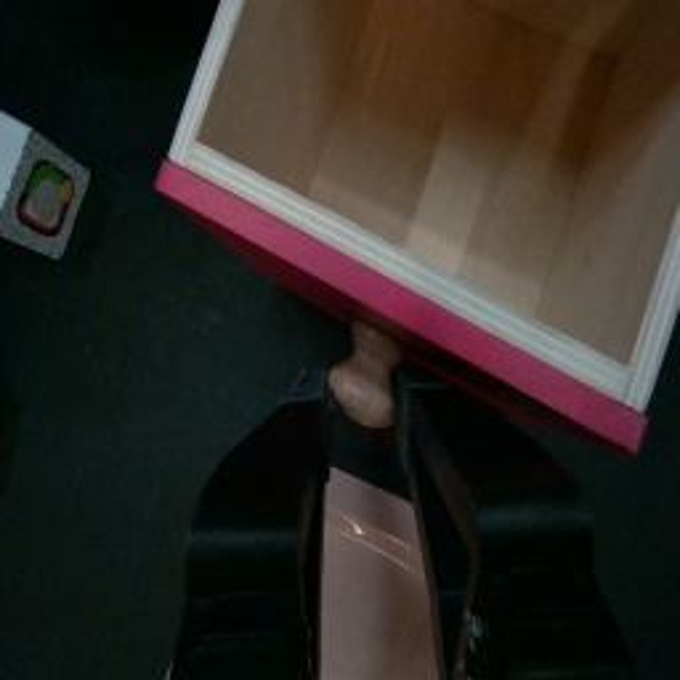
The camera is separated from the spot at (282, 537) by 2.8 in.
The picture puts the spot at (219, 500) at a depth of 3.0 in.
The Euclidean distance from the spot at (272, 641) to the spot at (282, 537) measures 0.5 in.
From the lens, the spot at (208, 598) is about 2.8 in away.
